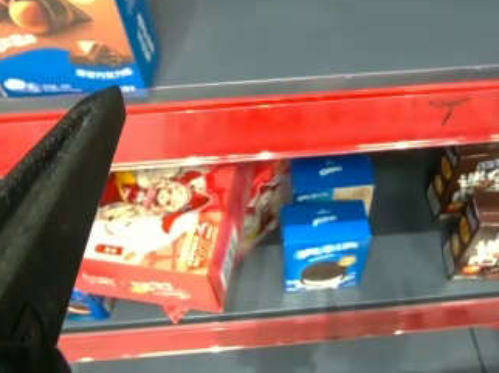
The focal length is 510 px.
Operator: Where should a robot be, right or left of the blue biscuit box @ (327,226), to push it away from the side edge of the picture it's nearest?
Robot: right
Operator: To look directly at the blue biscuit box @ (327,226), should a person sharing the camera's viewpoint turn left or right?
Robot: right
